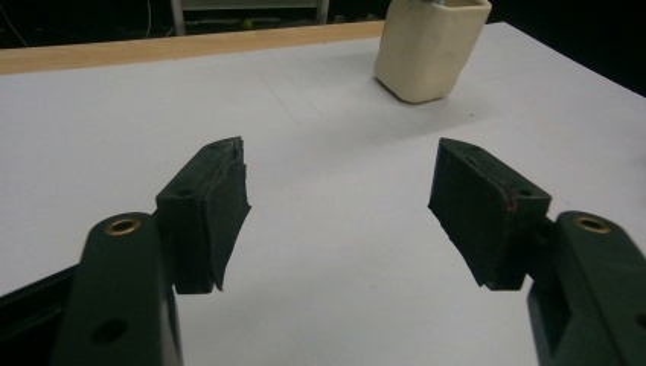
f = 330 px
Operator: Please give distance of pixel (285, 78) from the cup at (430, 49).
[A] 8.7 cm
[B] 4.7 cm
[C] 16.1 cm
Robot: C
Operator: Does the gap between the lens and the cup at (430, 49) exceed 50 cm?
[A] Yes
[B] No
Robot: B
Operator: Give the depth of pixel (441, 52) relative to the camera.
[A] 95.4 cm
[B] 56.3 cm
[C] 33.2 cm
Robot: C
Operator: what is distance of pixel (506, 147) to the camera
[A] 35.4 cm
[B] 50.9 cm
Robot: A
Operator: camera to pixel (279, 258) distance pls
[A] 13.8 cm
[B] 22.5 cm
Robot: B
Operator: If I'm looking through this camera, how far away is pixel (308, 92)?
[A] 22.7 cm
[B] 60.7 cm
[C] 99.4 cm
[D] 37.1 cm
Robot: D
